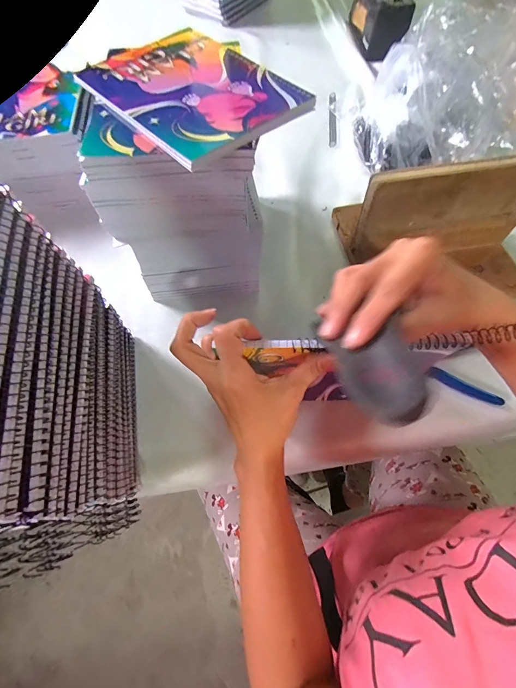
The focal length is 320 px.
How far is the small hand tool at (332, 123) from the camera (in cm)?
62.1
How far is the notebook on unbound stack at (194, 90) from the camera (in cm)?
31.4
